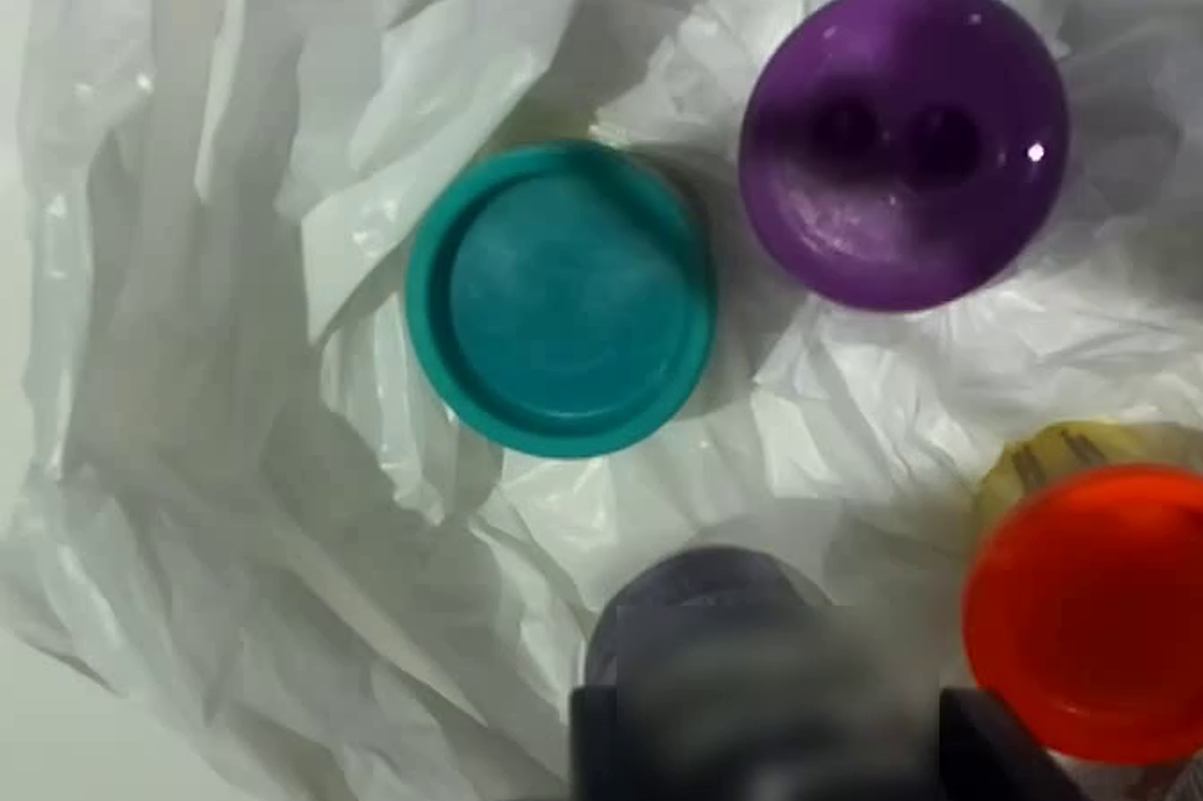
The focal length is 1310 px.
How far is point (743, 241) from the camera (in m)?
0.246
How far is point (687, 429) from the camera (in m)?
0.261
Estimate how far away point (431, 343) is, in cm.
21.4
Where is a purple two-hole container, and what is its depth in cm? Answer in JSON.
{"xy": [908, 115], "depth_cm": 18.0}
